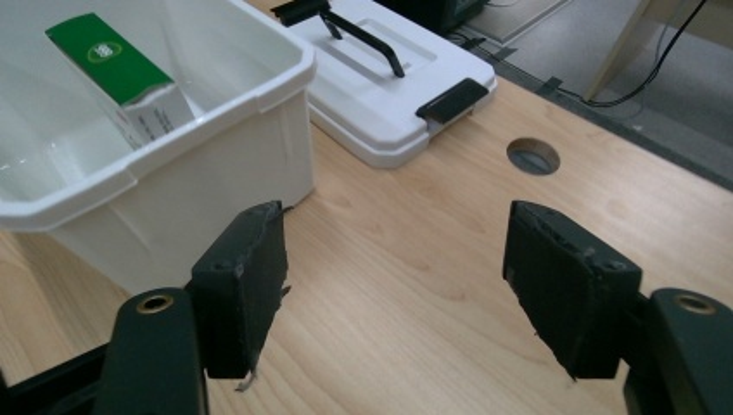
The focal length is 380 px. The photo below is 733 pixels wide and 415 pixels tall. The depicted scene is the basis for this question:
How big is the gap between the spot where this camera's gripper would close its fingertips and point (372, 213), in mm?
198

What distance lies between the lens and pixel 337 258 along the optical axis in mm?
285

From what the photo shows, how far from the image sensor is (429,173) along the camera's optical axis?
33.6 cm

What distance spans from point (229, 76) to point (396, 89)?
152mm

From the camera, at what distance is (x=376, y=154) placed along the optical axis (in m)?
0.328

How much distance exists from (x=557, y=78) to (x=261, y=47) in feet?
4.872

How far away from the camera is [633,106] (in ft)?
4.373

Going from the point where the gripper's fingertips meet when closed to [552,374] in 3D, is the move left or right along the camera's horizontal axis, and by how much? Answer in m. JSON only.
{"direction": "right", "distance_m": 0.111}

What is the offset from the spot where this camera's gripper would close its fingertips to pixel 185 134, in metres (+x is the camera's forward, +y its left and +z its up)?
(0.069, 0.096, 0.042)

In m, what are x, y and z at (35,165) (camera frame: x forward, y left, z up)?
(0.316, 0.280, 0.036)

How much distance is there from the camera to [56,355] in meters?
0.241

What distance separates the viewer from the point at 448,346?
248mm

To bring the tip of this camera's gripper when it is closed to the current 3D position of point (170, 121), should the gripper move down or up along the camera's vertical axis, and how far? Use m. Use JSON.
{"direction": "up", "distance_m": 0.048}

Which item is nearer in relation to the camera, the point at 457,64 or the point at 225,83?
the point at 225,83

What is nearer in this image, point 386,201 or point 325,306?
point 325,306

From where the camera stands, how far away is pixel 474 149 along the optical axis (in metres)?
0.354

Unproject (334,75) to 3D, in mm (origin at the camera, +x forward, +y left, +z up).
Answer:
(371, 31, 130)

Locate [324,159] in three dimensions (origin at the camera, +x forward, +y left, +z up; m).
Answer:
(0.343, 0.038, 0.043)

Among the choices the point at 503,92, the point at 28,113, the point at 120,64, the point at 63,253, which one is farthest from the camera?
the point at 503,92

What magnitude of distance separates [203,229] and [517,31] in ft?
5.766

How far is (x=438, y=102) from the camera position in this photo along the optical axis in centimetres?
33.7

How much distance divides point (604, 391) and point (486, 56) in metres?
1.511

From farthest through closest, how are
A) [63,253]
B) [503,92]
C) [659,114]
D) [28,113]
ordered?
[659,114]
[503,92]
[28,113]
[63,253]

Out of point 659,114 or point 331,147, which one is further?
point 659,114

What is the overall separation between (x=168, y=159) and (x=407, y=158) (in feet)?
0.674

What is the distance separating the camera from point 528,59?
151.2 cm

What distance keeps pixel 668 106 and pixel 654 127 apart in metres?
0.143
